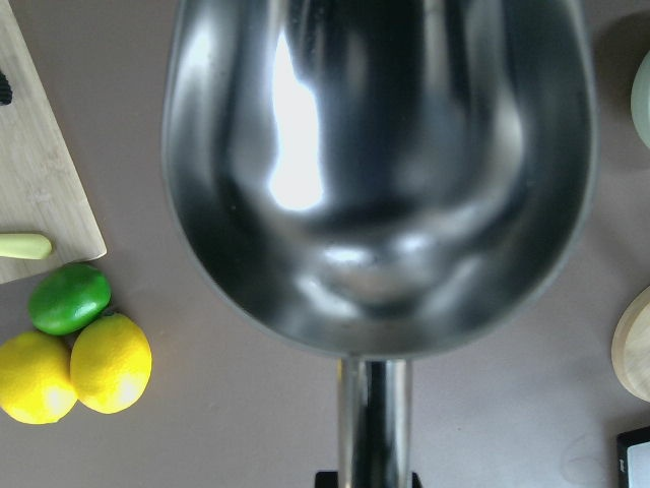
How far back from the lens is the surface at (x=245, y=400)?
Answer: about 469 millimetres
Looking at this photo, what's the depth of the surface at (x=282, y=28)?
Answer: about 134 millimetres
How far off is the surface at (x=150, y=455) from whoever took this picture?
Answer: about 480 millimetres
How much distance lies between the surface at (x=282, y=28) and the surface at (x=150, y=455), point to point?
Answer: about 475 millimetres
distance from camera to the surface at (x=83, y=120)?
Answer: about 389 millimetres
